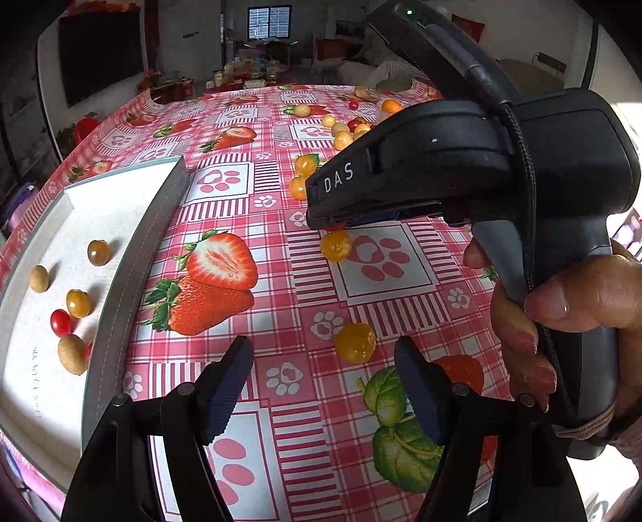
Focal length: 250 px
Q1. From where this photo was taken, how far away is the surface at <360, 169>? Report lengths in centimeters.
A1. About 6.8 cm.

Q2. Estimate the distance between the camera and the surface at <274, 447>. Report lengths in centimeters.
A2. It's about 10.0 cm away.

Q3. Is the surface at <291, 313> in front of the surface at <214, 464>, as seen from the camera? Write 1 for yes and 0 for no.
A3. 0

Q4. If I'm looking through this camera, how far away is the surface at <330, 340>? Report lengths in centimeters.
A4. Roughly 13.8 cm from the viewpoint.

Q5. Distance from the surface at <238, 329> to the surface at <186, 120>? Report lengths in centimeters.
A5. Approximately 46.4 cm.

